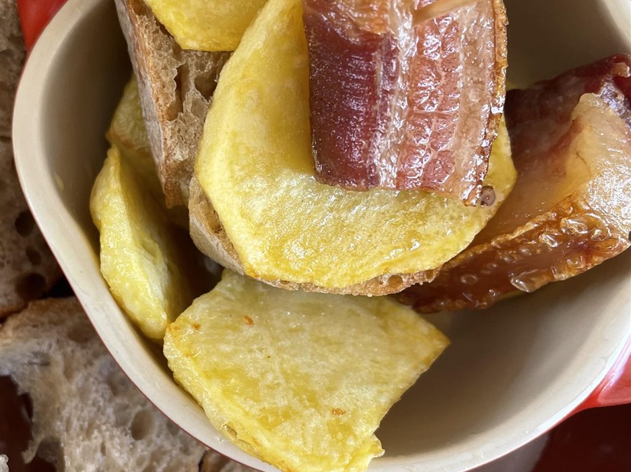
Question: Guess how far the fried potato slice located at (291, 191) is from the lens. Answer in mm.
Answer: 205 mm.

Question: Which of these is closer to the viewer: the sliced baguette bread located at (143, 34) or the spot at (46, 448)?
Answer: The sliced baguette bread located at (143, 34).

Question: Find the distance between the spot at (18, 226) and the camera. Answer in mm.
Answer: 280 mm.

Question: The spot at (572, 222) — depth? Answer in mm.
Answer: 210 mm.

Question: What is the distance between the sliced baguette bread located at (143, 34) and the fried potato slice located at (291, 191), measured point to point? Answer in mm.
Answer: 41 mm.

